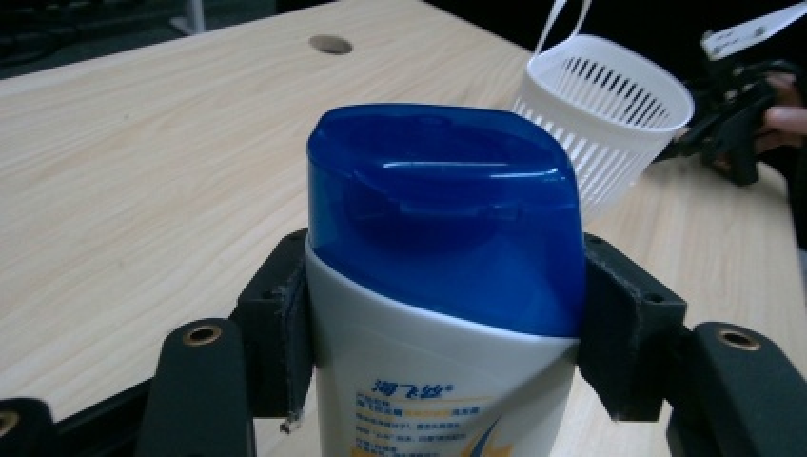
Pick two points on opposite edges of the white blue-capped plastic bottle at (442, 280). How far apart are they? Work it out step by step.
True size ≈ 5.2 cm
Opposite edges: (309, 280), (583, 280)
Size in pixels = 583 - 309 = 274 px
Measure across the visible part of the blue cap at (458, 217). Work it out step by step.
True size ≈ 4.8 cm
Opposite edges: (311, 206), (581, 227)
Size in pixels = √((581 - 311)² + (227 - 206)²) = 271 px
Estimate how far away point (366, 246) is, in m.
0.069
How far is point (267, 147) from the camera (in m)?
0.321
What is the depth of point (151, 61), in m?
0.362
